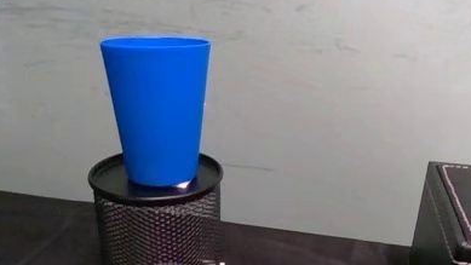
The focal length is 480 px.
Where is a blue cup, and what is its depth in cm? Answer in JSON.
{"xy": [156, 75], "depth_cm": 25.1}
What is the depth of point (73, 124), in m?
0.772
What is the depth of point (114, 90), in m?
0.266
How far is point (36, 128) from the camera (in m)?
0.794
